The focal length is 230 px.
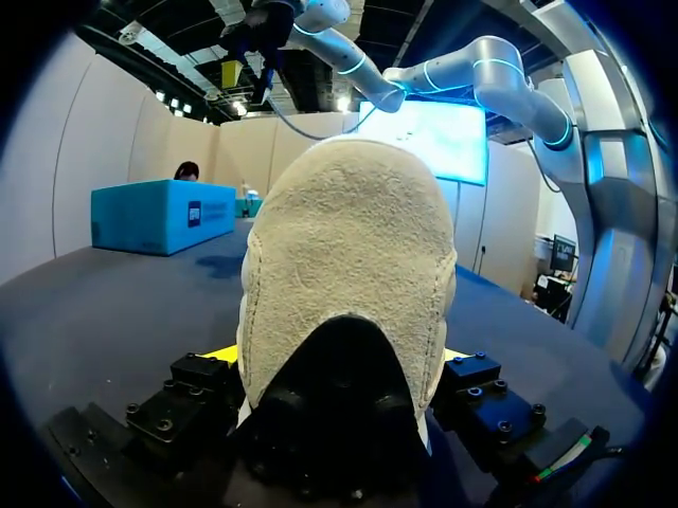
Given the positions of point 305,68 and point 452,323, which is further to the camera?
point 305,68

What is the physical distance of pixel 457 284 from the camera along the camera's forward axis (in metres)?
0.355

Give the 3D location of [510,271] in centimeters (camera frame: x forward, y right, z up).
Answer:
(205.3, 203.0, -14.4)

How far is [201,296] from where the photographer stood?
213mm

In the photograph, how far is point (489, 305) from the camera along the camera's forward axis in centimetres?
26.8

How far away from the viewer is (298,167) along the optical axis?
0.172 ft

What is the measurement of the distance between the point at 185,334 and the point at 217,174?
2.883m

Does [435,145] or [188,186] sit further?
[435,145]

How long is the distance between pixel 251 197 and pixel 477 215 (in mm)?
2237

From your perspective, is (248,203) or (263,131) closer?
(248,203)

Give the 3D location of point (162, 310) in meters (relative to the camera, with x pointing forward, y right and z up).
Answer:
(0.165, -0.169, -0.050)

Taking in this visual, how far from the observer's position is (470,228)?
205.5 cm

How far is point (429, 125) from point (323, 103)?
351.7 centimetres

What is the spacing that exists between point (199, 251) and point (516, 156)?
116.43 inches

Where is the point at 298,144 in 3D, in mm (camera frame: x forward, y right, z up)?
(2179, -419, 1244)

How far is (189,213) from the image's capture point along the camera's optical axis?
38.6 cm

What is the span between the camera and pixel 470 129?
124.1 cm

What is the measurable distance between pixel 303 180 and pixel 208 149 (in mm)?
3034

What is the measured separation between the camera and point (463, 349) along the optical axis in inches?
6.51

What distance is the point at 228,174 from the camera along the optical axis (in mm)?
2378

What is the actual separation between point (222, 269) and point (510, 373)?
1.222 ft

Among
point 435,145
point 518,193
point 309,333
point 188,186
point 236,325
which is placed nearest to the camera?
point 309,333

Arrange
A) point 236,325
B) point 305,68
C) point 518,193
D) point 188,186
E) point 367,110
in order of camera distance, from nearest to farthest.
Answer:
point 236,325
point 188,186
point 367,110
point 518,193
point 305,68
